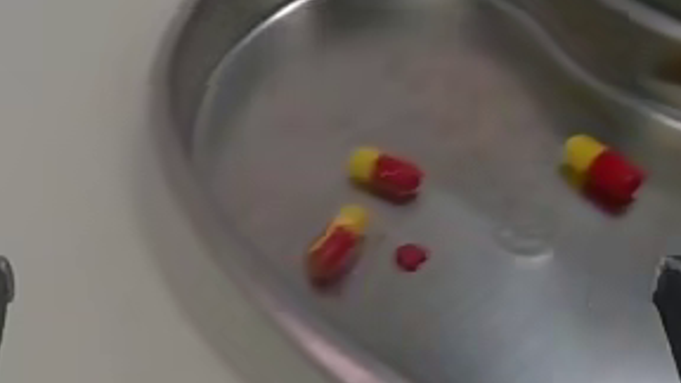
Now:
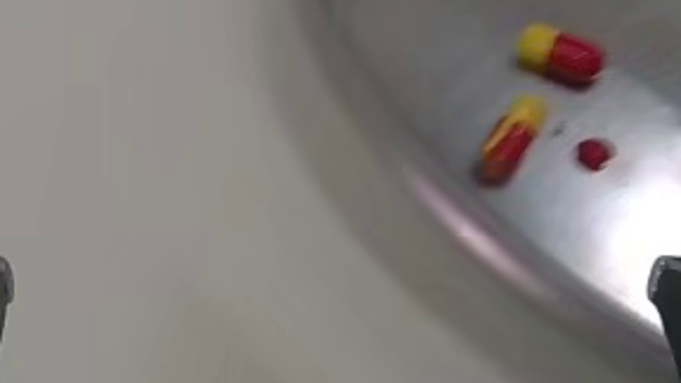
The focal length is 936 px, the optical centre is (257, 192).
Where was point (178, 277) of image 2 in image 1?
[26, 369]
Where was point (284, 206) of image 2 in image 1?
[131, 307]
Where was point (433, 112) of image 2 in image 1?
[272, 226]
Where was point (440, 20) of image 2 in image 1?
[284, 150]
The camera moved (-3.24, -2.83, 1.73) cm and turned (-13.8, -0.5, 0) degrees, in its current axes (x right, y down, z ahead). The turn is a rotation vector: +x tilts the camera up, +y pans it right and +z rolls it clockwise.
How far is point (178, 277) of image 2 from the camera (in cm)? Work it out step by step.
In image 1: (26, 369)
Lens distortion: small
Corrected for the turn = (26, 369) rotated by (13.8, 0.5, 0) degrees = (38, 141)
Disparity in x = 38 - 178 = -140 px
Pixels from centre = 38 - 257 = -219 px
Depth = (focal length * move right - pixels from centre * move ahead) / disparity = (936 * (-3.24) - (-219) * 1.73) / (-140) = (-3032.64 - (-378.87)) / (-140) = -2653.77 / (-140) = 19.0 cm
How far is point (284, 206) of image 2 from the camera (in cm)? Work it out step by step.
In image 1: (131, 307)
Lens distortion: small
Corrected for the turn = (131, 307) rotated by (13.8, 0.5, 0) degrees = (139, 80)
Disparity in x = 139 - 284 = -145 px
Pixels from centre = 139 - 257 = -118 px
Depth = (focal length * move right - pixels from centre * move ahead) / disparity = (936 * (-3.24) - (-118) * 1.73) / (-145) = (-3032.64 - (-204.14)) / (-145) = -2828.5 / (-145) = 19.5 cm
